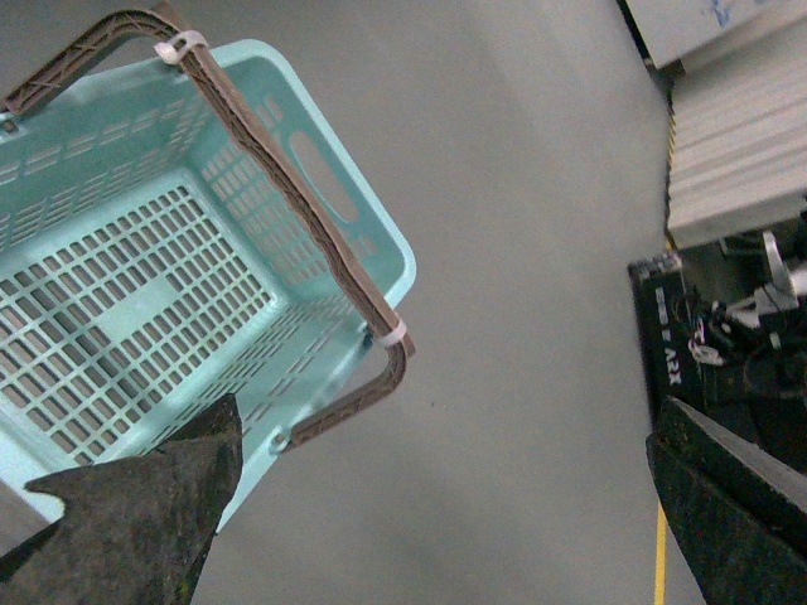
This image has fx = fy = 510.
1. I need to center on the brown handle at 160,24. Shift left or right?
left
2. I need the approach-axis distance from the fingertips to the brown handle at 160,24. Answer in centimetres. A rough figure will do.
~23 cm
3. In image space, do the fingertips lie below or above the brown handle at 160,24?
below
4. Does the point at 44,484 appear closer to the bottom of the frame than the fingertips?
yes
